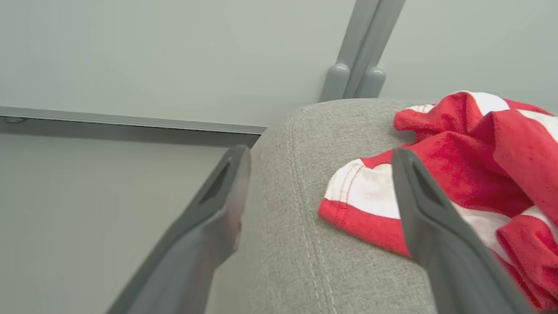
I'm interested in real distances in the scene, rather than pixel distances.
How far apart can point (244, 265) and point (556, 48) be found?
0.68m

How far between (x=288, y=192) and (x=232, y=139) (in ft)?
1.63

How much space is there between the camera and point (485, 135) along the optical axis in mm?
219

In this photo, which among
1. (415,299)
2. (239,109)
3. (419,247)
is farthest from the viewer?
(239,109)

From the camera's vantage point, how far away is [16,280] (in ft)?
1.61

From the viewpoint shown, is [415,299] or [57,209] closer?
[415,299]

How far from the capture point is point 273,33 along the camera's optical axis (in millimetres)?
539

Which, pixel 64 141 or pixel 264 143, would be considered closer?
pixel 264 143

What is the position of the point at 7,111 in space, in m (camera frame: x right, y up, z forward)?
(-0.440, 0.075, 0.594)

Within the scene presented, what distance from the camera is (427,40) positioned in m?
0.57

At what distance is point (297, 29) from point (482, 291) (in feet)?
1.72

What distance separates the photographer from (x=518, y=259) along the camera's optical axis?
0.593 ft

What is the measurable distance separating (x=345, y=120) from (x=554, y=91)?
629 millimetres

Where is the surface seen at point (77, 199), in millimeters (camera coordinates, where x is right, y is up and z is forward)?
(-318, -66, 589)

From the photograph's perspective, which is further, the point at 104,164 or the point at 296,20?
the point at 104,164

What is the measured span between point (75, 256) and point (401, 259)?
48.3 cm

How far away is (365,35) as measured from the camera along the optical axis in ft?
1.83

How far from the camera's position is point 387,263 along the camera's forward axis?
8.31 inches

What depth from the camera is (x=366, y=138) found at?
285 mm

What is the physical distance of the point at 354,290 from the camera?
0.21 metres

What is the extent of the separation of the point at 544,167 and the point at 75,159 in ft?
2.23

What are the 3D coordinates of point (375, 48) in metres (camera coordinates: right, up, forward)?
(0.162, 0.180, 0.572)

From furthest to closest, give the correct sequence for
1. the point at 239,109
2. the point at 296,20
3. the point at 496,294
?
1. the point at 239,109
2. the point at 296,20
3. the point at 496,294
